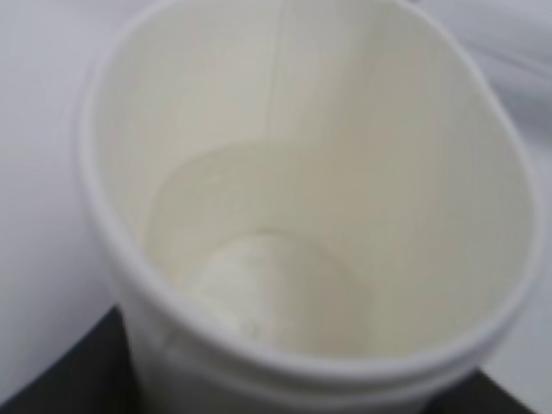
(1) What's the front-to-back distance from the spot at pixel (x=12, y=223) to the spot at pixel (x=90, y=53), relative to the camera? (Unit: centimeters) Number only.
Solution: 9.2
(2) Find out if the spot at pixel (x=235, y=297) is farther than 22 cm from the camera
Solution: No.
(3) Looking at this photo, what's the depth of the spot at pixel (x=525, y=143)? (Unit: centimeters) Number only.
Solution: 26.9
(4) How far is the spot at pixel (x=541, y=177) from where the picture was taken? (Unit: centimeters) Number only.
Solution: 25.0
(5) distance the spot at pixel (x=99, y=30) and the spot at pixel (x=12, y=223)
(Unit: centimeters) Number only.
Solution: 15.0
